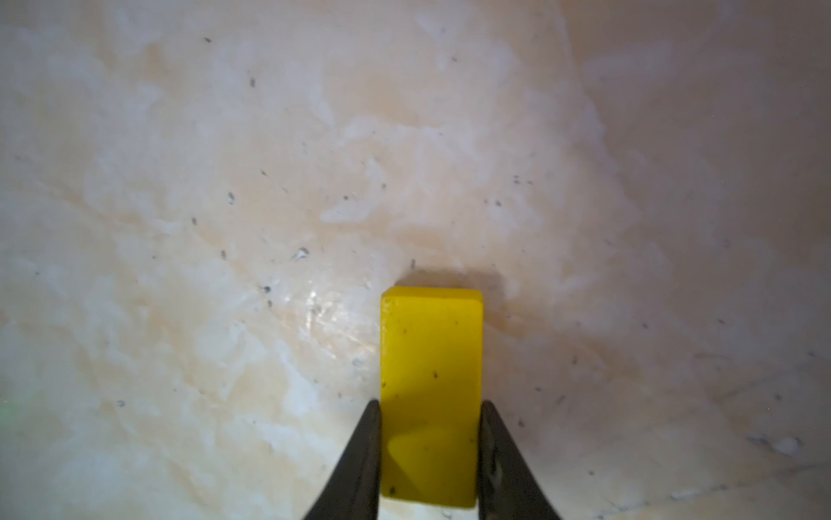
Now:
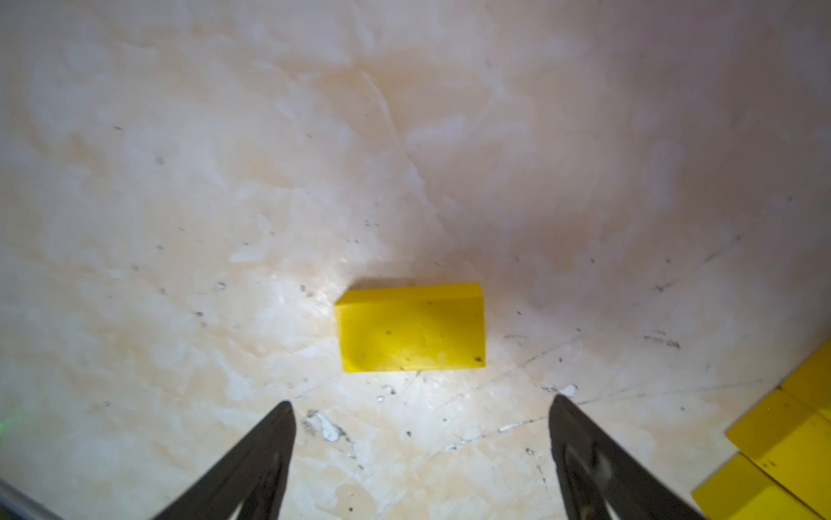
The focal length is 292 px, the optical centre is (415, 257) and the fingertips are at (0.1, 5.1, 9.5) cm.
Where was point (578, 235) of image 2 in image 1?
[823, 217]
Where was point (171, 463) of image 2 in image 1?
[190, 496]
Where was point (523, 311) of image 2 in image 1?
[727, 319]
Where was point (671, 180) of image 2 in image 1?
out of view
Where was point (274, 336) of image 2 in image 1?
[363, 328]
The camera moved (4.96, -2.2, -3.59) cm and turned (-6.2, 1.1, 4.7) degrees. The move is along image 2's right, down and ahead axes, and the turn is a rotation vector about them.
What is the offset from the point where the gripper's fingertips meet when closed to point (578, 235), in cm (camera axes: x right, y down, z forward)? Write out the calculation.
Same point in image 1: (823, 217)
Lens distortion: small
Without the rotation = (823, 217) rotated by (6.2, -1.1, -4.7) degrees = (812, 152)
Parallax in x = 812 - 578 = 234 px
Pixels from centre = 812 - 415 = 397 px
Depth = (focal length * move right - pixels from centre * move ahead) / parallax = (292 * 4.96 - 397 * (-3.59)) / 234 = (1448.32 - (-1425.23)) / 234 = 2873.55 / 234 = 12.3 cm
Right of the camera = (x - centre x) * depth / focal length = (578 - 415) * 12.3 / 292 = 6.9 cm
Down from the camera = (y - centre y) * depth / focal length = (235 - 257) * 12.3 / 292 = -0.9 cm
From the fingertips = (right, down, depth) - fingertips = (6.9, -0.9, 12.3) - (0.1, 5.1, 9.5) = (6.8, -6.0, 2.8) cm
Would closing now pinch that exact spot? no
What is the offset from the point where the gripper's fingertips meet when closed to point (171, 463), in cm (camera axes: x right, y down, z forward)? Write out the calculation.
Same point in image 1: (190, 496)
Lens distortion: small
Without the rotation = (190, 496) rotated by (6.2, -1.1, -4.7) degrees = (217, 466)
Parallax in x = 217 - 171 = 46 px
Pixels from centre = 217 - 415 = -198 px
Depth = (focal length * move right - pixels from centre * move ahead) / parallax = (292 * 4.96 - (-198) * (-3.59)) / 46 = (1448.32 - 710.82) / 46 = 737.5 / 46 = 16.0 cm
Right of the camera: about -13.4 cm
Down from the camera: about 10.5 cm
From the fingertips = (right, down, depth) - fingertips = (-13.4, 10.5, 16.0) - (0.1, 5.1, 9.5) = (-13.5, 5.4, 6.5) cm
Would closing now pinch that exact spot? no
